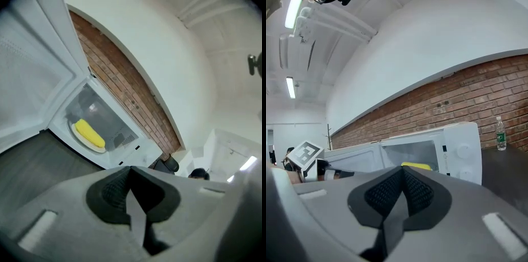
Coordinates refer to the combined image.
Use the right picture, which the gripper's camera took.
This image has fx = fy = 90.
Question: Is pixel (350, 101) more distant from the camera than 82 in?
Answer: nope

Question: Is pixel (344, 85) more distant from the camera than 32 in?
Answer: yep

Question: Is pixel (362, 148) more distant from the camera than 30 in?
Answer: nope

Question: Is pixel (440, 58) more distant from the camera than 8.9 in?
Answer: yep

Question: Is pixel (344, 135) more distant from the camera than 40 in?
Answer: yep

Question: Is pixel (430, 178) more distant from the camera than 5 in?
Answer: nope

